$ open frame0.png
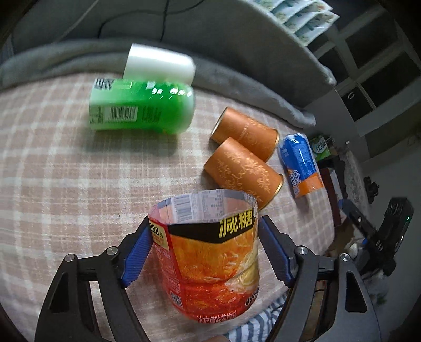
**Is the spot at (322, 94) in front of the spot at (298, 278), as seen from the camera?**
No.

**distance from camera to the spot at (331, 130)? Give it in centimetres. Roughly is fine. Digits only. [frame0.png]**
61

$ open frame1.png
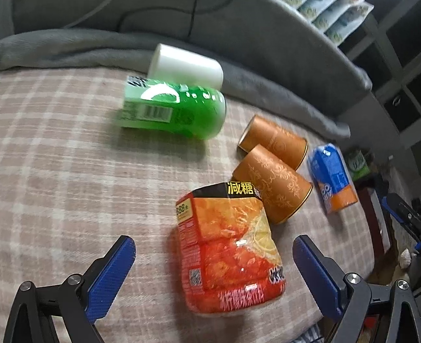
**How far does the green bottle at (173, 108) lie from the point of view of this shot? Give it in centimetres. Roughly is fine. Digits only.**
20

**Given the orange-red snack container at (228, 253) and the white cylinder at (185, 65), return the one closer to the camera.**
orange-red snack container

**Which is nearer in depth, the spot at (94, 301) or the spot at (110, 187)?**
spot at (94, 301)

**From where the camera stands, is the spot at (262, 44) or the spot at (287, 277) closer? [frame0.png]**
spot at (287, 277)

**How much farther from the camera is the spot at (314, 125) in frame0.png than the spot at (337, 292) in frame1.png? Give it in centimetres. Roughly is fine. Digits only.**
36

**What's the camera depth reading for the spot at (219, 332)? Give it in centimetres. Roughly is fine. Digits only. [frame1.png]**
15

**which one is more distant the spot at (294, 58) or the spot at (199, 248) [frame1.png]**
spot at (294, 58)

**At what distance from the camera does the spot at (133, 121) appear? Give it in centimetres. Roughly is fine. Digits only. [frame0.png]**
15

